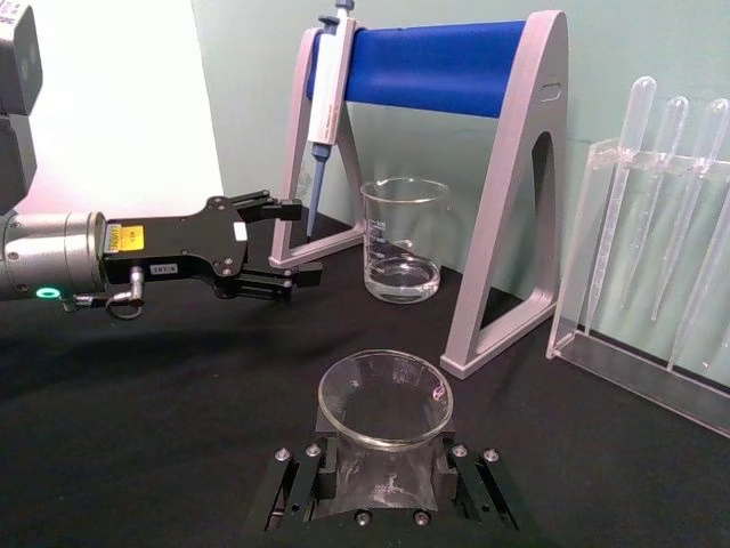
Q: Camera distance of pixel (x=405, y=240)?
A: 460 mm
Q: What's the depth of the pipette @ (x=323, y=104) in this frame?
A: 452 mm
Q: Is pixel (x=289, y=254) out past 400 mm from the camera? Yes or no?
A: yes
